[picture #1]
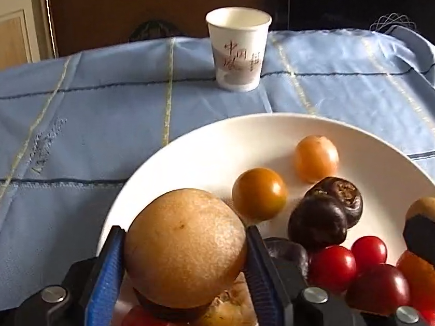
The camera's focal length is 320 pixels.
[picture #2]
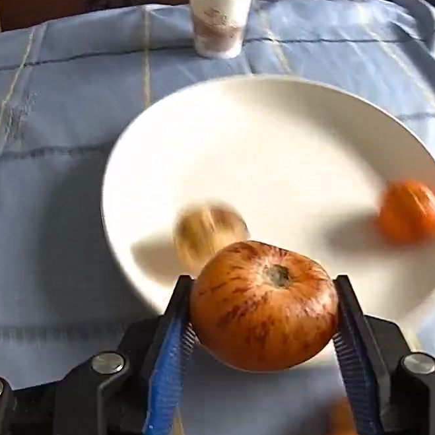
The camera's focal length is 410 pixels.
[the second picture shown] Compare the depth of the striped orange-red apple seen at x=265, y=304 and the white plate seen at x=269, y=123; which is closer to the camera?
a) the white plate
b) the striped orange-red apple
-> b
